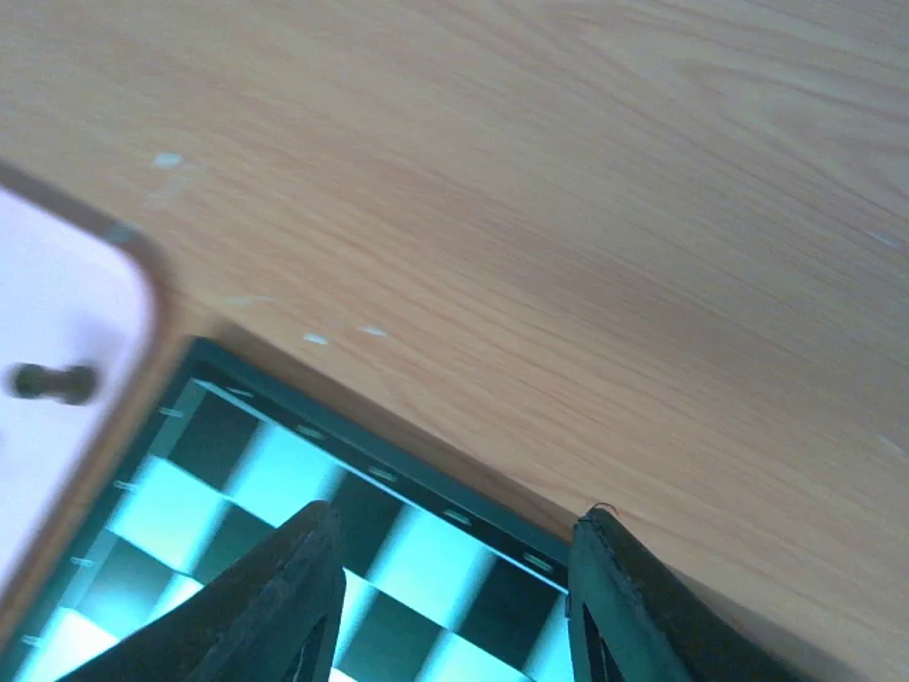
* **EE vertical move in image to aim at the chessboard located at x=456, y=593:** Down.
